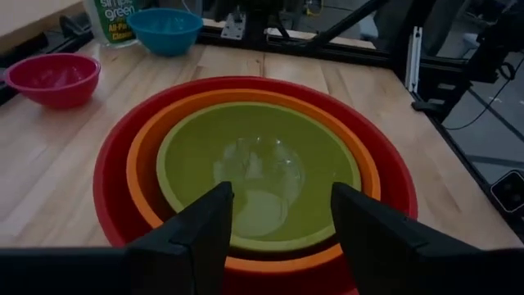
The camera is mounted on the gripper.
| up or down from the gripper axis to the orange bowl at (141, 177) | down |
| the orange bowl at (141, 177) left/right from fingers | left: 4.2 inches |
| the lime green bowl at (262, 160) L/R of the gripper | left |
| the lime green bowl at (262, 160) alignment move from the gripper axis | left: 0.5 inches, down: 2.4 inches |
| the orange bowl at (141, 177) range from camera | 8.2 inches |
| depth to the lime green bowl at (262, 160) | 12.0 inches |
